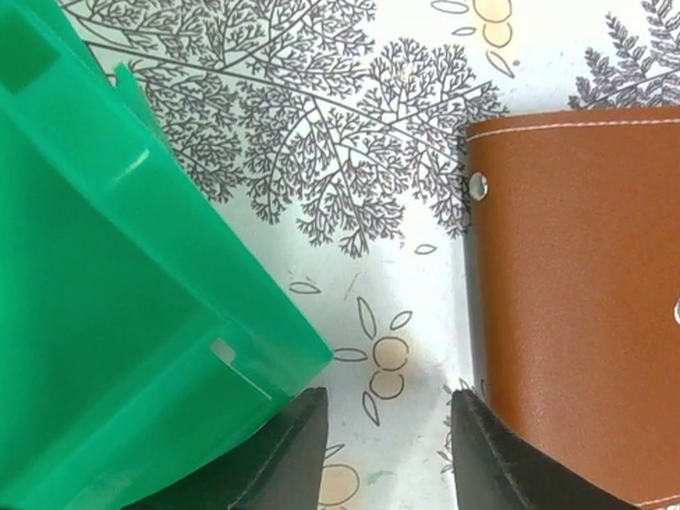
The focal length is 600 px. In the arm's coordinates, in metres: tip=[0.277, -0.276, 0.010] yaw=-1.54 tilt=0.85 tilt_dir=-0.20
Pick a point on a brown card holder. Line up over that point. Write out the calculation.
Brown card holder: at (623, 205)
Spot straight below the gripper: (383, 397)
Error right in the picture ≈ 0.055 m
Error up in the picture ≈ 0.049 m
Picture right, in the arm's axes = (cos(yaw), sin(yaw)) = (cos(-1.54), sin(-1.54)) = (0.031, -1.000)
Picture up, in the arm's axes = (-sin(yaw), cos(yaw)) = (1.000, 0.031)
Move = error right × picture right + error up × picture up = 0.055 × (0.031, -1.000) + 0.049 × (1.000, 0.031) = (0.051, -0.053) m
Goal = tip + move = (0.277, -0.276) + (0.051, -0.053) = (0.328, -0.329) m
Length of the move = √(0.051² + (-0.053)²) = 0.074 m
Lined up before the move (within 0.02 m)? 0.074 ≥ 0.02, so no
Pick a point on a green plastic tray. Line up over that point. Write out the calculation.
Green plastic tray: at (62, 342)
Spot straight below the gripper: (383, 397)
Error right in the picture ≈ -0.075 m
Error up in the picture ≈ 0.016 m
Picture right, in the arm's axes = (cos(yaw), sin(yaw)) = (cos(-1.54), sin(-1.54)) = (0.031, -1.000)
Picture up, in the arm's axes = (-sin(yaw), cos(yaw)) = (1.000, 0.031)
Move = error right × picture right + error up × picture up = -0.075 × (0.031, -1.000) + 0.016 × (1.000, 0.031) = (0.014, 0.075) m
Goal = tip + move = (0.277, -0.276) + (0.014, 0.075) = (0.291, -0.201) m
Length of the move = √(0.014² + 0.075²) = 0.076 m
Lined up before the move (within 0.02 m)? 0.076 ≥ 0.02, so no
